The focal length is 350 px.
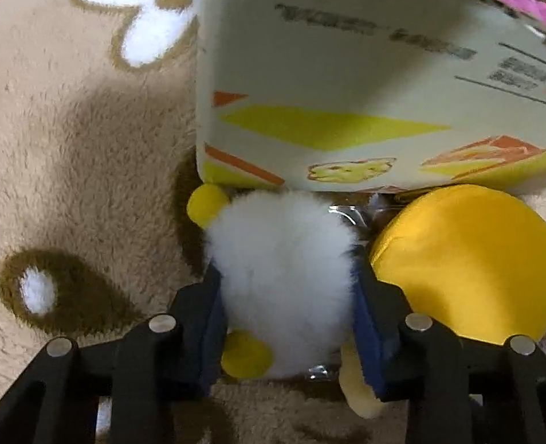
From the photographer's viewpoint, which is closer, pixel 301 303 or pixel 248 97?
pixel 248 97

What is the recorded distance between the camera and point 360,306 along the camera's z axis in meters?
0.095

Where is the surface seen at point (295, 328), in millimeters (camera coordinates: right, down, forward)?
(6, 31, 98)

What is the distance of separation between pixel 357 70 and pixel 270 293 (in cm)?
6.3

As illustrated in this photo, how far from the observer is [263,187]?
0.429 ft

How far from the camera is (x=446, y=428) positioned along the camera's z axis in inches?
2.02

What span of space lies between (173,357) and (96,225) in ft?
0.236

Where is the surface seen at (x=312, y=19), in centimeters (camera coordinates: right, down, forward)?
(0.6, -2.9, 4.4)

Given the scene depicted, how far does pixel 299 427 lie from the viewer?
13.4 centimetres

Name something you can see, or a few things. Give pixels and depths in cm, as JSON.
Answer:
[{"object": "fluffy white plush toy", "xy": [284, 268], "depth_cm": 9.8}, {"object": "cardboard box", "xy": [381, 66], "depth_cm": 5.5}, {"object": "beige fleece blanket", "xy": [26, 158], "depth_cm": 12.4}, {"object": "yellow plush", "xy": [467, 268], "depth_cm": 10.7}]

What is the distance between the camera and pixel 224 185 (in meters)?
0.127

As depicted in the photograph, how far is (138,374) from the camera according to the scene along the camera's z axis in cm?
6.8

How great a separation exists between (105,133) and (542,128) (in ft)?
0.517

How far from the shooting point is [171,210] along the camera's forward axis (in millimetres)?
132

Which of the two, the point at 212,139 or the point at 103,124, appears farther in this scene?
the point at 103,124

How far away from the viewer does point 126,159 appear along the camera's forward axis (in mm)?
131

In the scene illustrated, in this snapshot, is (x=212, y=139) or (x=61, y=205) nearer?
(x=212, y=139)

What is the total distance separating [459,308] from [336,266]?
4.5 cm
